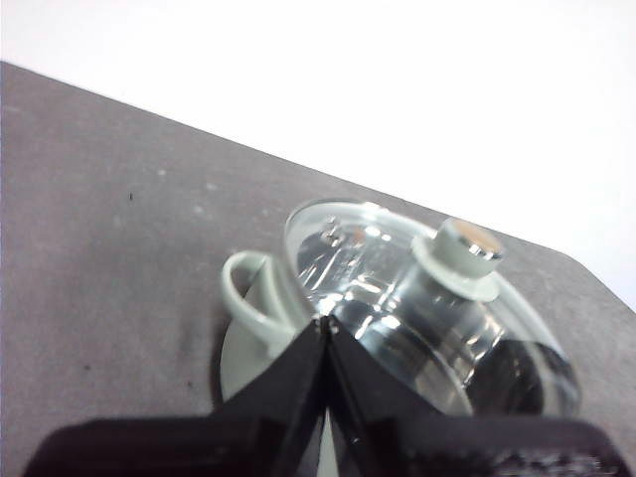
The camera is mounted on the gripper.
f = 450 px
| the pot handle at 274,333 relative offset (hand frame) | 1.1 in left / 2.7 in down / 4.2 in forward |
| the lid at 418,292 lateral offset from the gripper axis | 2.9 in right |
| the lid at 418,292 along-axis distance ahead of gripper | 8.1 in |
